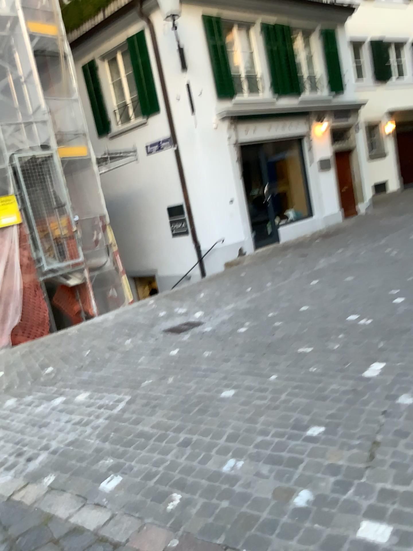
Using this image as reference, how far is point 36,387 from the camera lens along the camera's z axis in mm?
4246

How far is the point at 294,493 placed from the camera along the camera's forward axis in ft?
6.78

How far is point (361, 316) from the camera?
4.32m

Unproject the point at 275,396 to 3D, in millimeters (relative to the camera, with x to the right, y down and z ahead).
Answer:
(467, 846, 3055)

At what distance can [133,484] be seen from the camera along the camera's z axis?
241cm

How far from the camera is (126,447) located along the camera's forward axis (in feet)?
9.22

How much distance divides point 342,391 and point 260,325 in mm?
1889

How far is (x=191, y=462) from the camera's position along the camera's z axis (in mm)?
2490

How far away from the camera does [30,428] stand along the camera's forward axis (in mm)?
3400

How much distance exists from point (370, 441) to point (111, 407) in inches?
76.0

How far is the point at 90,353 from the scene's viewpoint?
16.1 ft

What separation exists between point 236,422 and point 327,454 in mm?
666

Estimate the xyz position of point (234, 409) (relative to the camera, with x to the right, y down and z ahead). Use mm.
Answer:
(189, 912, 2988)

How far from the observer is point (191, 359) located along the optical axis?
13.6 ft

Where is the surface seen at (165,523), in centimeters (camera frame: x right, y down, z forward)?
(-18, 115, 208)

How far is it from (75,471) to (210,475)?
33.7 inches

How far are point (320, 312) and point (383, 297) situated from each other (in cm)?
67
